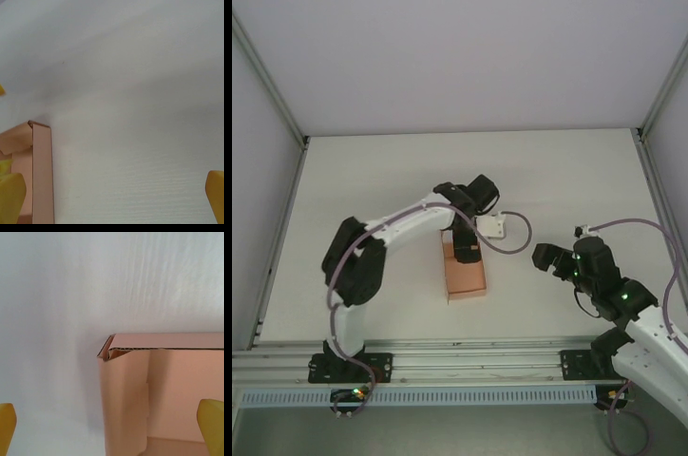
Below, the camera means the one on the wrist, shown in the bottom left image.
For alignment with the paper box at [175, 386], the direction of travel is right.
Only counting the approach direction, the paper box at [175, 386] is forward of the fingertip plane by 0.047 m.
